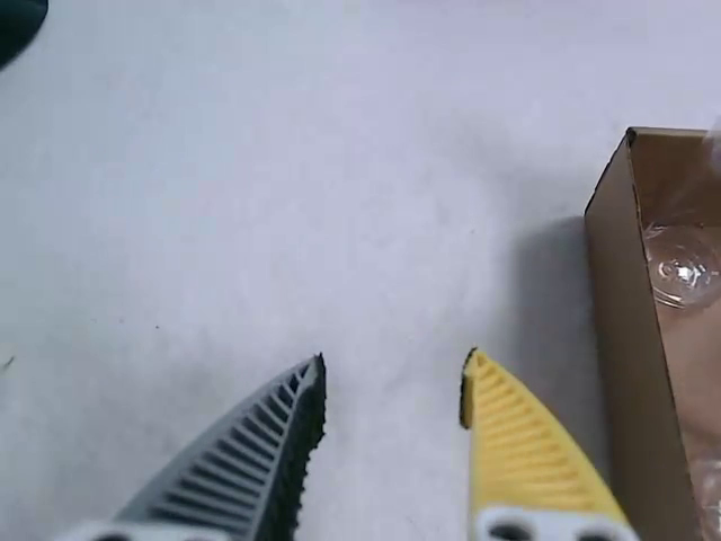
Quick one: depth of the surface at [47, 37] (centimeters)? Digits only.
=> 24.1
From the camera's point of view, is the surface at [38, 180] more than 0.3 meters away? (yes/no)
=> No.
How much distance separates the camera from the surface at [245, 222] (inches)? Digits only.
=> 8.2
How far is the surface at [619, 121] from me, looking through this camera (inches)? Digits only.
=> 9.2
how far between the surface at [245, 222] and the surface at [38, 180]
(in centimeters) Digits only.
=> 8.7
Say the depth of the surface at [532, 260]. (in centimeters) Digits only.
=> 20.6
